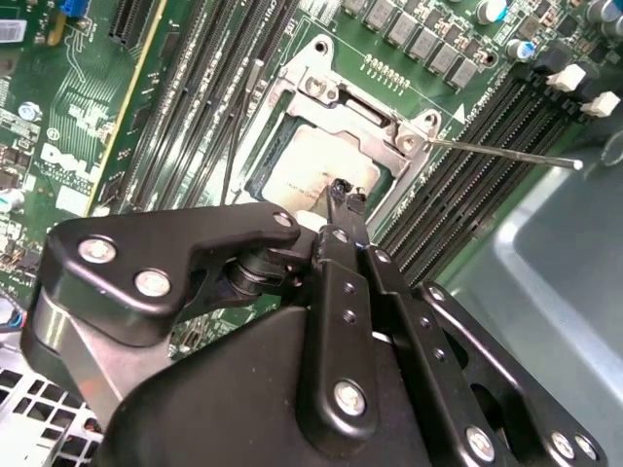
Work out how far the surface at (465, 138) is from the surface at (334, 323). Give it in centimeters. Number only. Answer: 12.5
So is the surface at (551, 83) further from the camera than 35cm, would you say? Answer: no
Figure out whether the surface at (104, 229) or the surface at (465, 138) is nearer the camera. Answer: surface at (104, 229)
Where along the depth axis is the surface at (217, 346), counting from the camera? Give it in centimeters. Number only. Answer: 7.0
